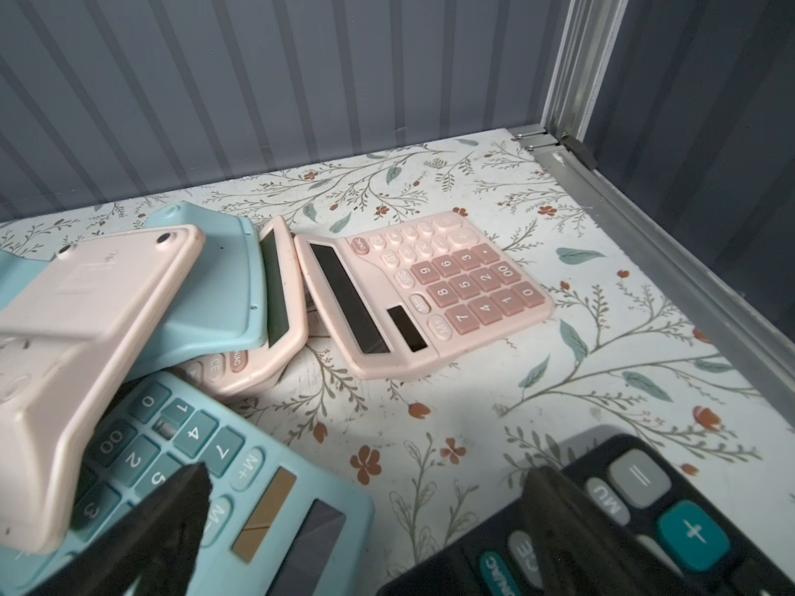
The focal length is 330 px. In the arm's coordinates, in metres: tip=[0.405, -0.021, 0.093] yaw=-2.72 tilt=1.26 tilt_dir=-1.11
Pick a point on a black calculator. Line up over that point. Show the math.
Black calculator: at (656, 515)
Where the gripper would land: (390, 549)
Gap right in the image ~ 0.113 m
Gap up in the image ~ 0.007 m
Image right, in the arm's axes = (cos(yaw), sin(yaw)) = (cos(-2.72), sin(-2.72)) = (-0.912, -0.409)
Image up, in the arm's axes = (-sin(yaw), cos(yaw)) = (0.409, -0.912)
Move = gap right * image right + gap up * image up = 0.113 * (-0.912, -0.409) + 0.007 * (0.409, -0.912) = (-0.100, -0.053) m
Target = tip + move = (0.405, -0.021) + (-0.100, -0.053) = (0.305, -0.074) m
Length of the move = sqrt((-0.100)**2 + (-0.053)**2) = 0.113 m
Lined up already (within 0.02 m)? 0.113 >= 0.02, so no
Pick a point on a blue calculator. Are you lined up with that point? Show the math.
Blue calculator: at (268, 515)
Where the gripper would land: (390, 549)
Gap right in the image ~ -0.050 m
Gap up in the image ~ 0.007 m
Image right, in the arm's axes = (cos(yaw), sin(yaw)) = (cos(-2.72), sin(-2.72)) = (-0.912, -0.409)
Image up, in the arm's axes = (-sin(yaw), cos(yaw)) = (0.409, -0.912)
Move = gap right * image right + gap up * image up = -0.050 * (-0.912, -0.409) + 0.007 * (0.409, -0.912) = (0.048, 0.014) m
Target = tip + move = (0.405, -0.021) + (0.048, 0.014) = (0.453, -0.007) m
Length of the move = sqrt(0.048**2 + 0.014**2) = 0.050 m
Lined up (within 0.02 m)? 0.050 >= 0.02, so no
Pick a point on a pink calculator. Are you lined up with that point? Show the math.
Pink calculator: at (434, 288)
Where the gripper would land: (390, 549)
Gap right in the image ~ 0.035 m
Gap up in the image ~ 0.125 m
Image right, in the arm's axes = (cos(yaw), sin(yaw)) = (cos(-2.72), sin(-2.72)) = (-0.912, -0.409)
Image up, in the arm's axes = (-sin(yaw), cos(yaw)) = (0.409, -0.912)
Move = gap right * image right + gap up * image up = 0.035 * (-0.912, -0.409) + 0.125 * (0.409, -0.912) = (0.019, -0.128) m
Target = tip + move = (0.405, -0.021) + (0.019, -0.128) = (0.424, -0.149) m
Length of the move = sqrt(0.019**2 + (-0.128)**2) = 0.129 m
Lined up (within 0.02 m)? 0.129 >= 0.02, so no
